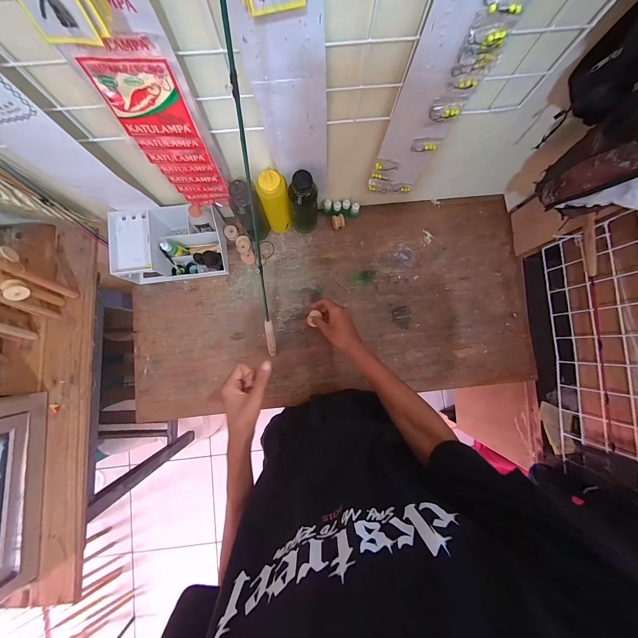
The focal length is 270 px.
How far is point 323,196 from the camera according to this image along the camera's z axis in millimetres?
664

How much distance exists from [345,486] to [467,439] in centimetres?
120.9

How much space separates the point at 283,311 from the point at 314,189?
0.289 m

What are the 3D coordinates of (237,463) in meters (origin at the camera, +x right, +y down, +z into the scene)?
(-0.124, 0.218, 0.415)

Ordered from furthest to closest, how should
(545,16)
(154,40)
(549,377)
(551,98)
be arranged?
(549,377), (551,98), (545,16), (154,40)

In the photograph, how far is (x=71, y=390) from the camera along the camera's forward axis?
58.2 centimetres

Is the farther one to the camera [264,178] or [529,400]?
[529,400]

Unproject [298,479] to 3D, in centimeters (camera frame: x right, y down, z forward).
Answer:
(-2.8, 21.6, 36.9)

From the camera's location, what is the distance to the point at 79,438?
571 mm

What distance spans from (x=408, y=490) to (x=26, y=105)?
0.645 metres

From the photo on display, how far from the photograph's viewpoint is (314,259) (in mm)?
713

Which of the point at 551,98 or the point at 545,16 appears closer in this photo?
the point at 545,16

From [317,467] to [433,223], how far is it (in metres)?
0.644

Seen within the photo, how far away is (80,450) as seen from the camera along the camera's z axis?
1.879 ft

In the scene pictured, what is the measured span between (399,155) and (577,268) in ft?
1.600

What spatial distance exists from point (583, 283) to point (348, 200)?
55.9cm

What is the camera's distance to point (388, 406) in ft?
1.583

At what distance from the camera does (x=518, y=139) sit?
1.723 ft

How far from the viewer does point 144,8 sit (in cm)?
26.6

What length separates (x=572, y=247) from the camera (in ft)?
2.054

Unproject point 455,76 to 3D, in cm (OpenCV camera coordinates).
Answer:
(17.6, -31.2, 35.4)

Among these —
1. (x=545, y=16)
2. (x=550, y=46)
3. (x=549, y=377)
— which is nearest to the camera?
(x=545, y=16)

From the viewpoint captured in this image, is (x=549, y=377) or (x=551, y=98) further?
(x=549, y=377)
